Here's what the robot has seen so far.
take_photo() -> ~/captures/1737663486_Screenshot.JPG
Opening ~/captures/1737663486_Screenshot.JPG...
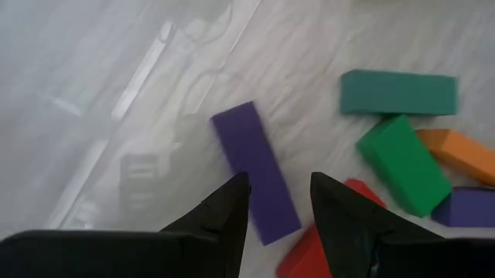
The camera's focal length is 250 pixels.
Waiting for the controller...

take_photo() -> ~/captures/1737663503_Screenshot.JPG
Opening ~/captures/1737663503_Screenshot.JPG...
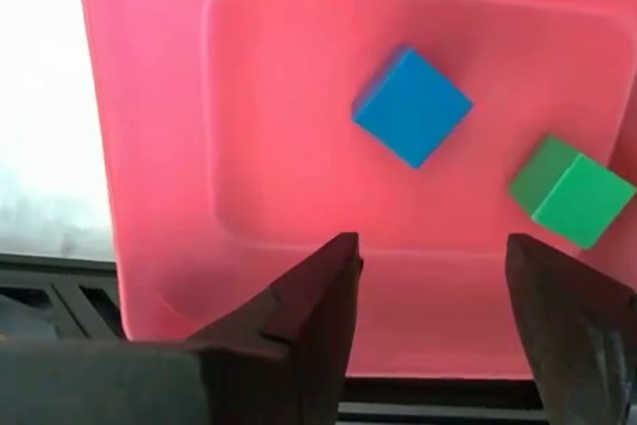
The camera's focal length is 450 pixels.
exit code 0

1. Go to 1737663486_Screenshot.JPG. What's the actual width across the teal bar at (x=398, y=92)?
25 millimeters.
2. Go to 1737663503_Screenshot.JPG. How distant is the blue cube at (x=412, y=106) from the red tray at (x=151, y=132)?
84 millimeters.
